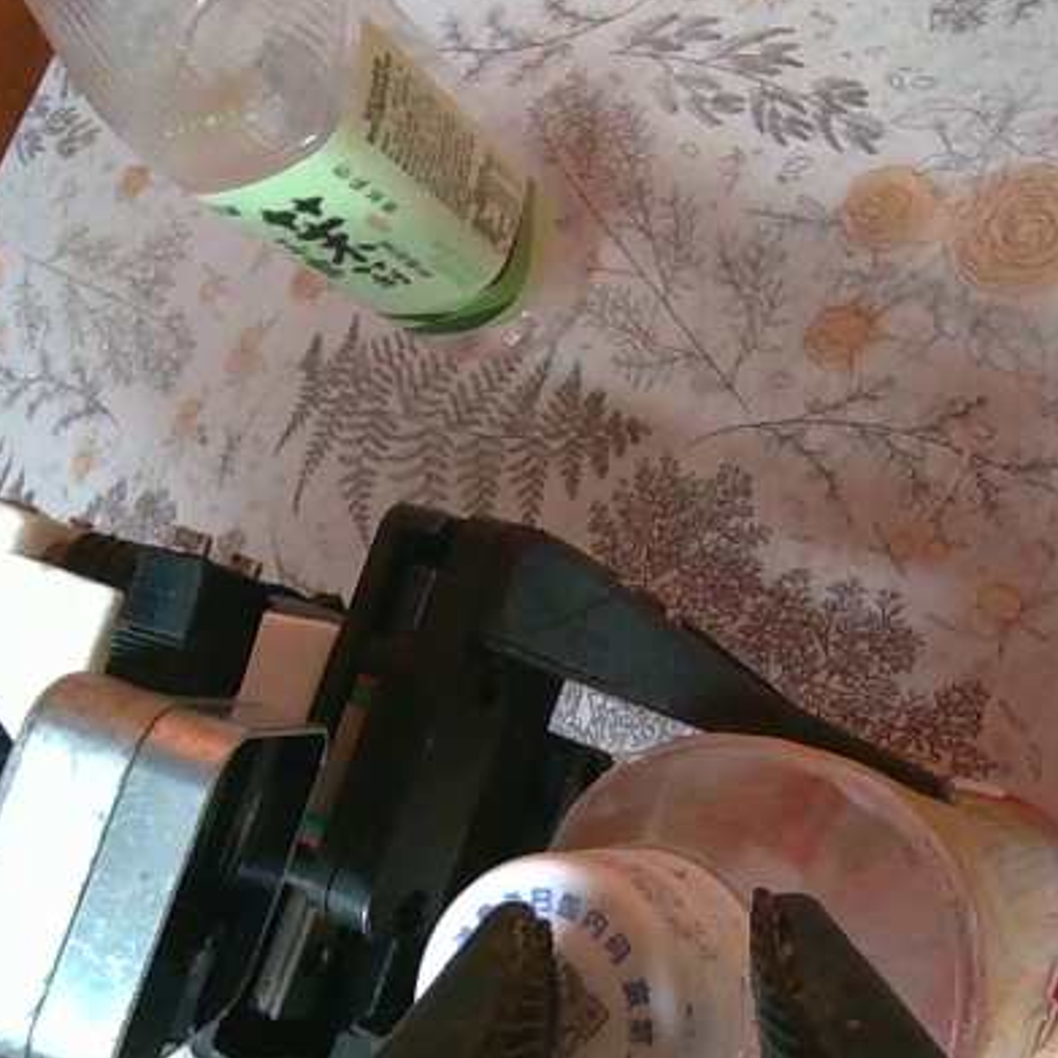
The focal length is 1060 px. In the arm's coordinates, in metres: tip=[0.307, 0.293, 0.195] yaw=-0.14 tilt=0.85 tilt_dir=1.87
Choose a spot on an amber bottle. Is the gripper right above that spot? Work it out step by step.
Amber bottle: pixel (956, 886)
Where the gripper would land: (656, 949)
Gap right in the image ≈ 0.019 m
Gap up in the image ≈ 0.006 m
Image right, in the arm's axes = (cos(yaw), sin(yaw)) = (cos(-0.14), sin(-0.14)) = (0.990, -0.140)
Image up, in the arm's axes = (-sin(yaw), cos(yaw)) = (0.140, 0.990)
Move = gap right · image right + gap up · image up = 0.019 · (0.990, -0.140) + 0.006 · (0.140, 0.990) = (0.020, 0.003) m
New position = tip + move = (0.307, 0.293) + (0.020, 0.003) = (0.327, 0.296) m
Distance to move = √(0.020² + 0.003²) = 0.02022 m
Lined up (within 0.02 m)? 0.02022 ≥ 0.02, so no
